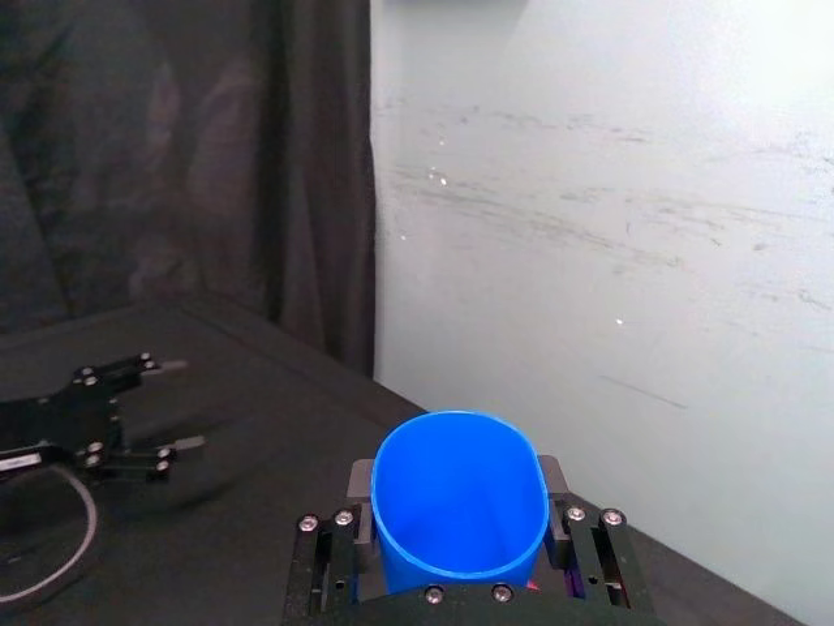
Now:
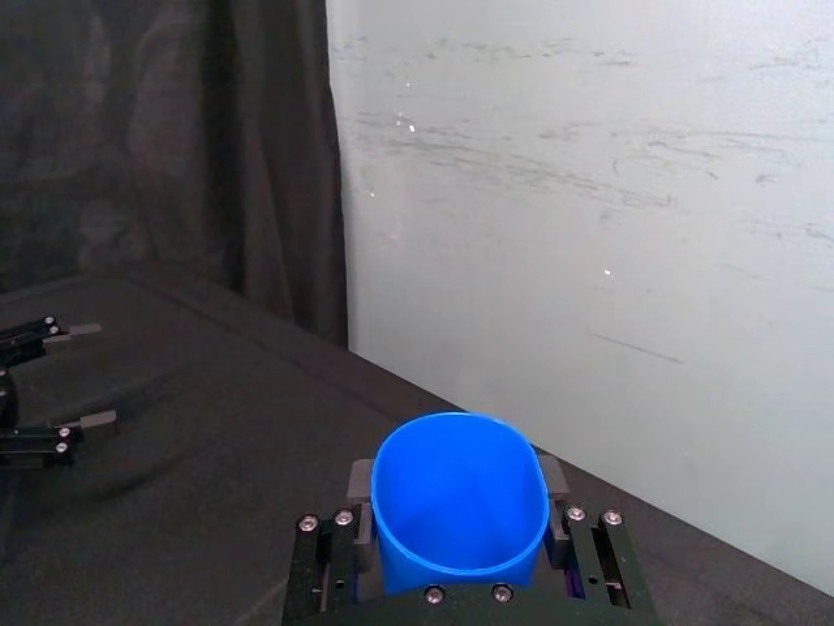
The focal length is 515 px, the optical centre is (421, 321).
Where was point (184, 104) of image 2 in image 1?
[240, 155]
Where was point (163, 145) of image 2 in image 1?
[219, 190]
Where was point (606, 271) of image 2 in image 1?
[618, 321]
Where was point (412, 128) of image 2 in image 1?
[444, 181]
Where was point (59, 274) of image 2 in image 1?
[120, 303]
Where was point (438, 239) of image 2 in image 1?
[463, 282]
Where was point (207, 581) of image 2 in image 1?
[272, 585]
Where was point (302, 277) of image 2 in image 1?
[335, 310]
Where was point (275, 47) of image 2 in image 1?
[323, 106]
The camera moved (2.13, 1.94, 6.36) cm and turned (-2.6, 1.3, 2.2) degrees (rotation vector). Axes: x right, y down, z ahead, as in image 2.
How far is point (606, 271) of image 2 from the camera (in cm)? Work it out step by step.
Match in image 1: (618, 321)
Lens distortion: small
With the camera's turn undone = (618, 321) rotated by (2.6, -1.3, -2.2) degrees = (604, 290)
Parallax in y = 290 - 271 = 19 px
Pixels from centre = 290 - 321 = -31 px
Depth = (focal length × move down - pixels from centre × move ahead) / parallax = (515 × 1.94 - (-31) × 6.36) / 19 = (999.1 - (-197.16)) / 19 = 1196.26 / 19 = 63.0 cm
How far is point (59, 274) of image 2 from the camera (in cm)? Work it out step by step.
Match in image 1: (120, 303)
Lens distortion: small
With the camera's turn undone = (120, 303) rotated by (2.6, -1.3, -2.2) degrees = (103, 291)
Parallax in x = 103 - 59 = 44 px
Pixels from centre = 103 - 421 = -318 px
Depth = (focal length × move right - pixels from centre × move ahead) / parallax = (515 × 2.13 - (-318) × 6.36) / 44 = (1096.95 - (-2022.48)) / 44 = 3119.43 / 44 = 70.9 cm
